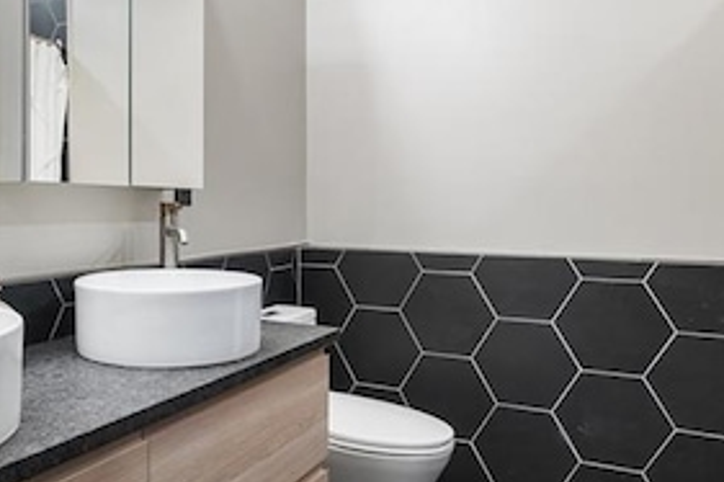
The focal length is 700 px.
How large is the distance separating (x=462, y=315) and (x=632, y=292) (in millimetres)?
521

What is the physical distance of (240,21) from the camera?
7.40 ft

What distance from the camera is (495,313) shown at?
8.10 ft

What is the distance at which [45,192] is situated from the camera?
153 cm

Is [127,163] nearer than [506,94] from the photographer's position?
Yes

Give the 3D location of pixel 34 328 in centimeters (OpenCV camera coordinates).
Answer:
(-72, 19, 145)

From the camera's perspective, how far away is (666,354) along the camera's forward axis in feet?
7.55

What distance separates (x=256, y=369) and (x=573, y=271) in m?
1.35

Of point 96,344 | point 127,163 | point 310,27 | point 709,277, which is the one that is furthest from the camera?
point 310,27

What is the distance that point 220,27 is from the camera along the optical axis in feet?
7.05

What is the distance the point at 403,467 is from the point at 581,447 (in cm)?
74

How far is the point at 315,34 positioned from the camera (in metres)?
2.68

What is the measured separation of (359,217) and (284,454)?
130cm

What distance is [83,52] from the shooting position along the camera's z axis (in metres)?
1.60

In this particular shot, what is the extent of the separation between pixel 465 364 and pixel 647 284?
2.03ft

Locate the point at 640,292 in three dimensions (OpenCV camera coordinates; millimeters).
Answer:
(817, 150, 2320)

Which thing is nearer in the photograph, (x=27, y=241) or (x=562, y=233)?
(x=27, y=241)

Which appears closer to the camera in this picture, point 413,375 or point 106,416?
point 106,416

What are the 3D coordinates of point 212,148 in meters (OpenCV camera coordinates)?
(-0.47, -0.29, 2.12)

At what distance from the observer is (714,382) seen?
2263 millimetres

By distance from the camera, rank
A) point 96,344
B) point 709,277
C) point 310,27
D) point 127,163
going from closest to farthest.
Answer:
point 96,344 < point 127,163 < point 709,277 < point 310,27

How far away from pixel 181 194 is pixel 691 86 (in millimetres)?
1533

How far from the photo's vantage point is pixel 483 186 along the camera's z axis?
2478 millimetres
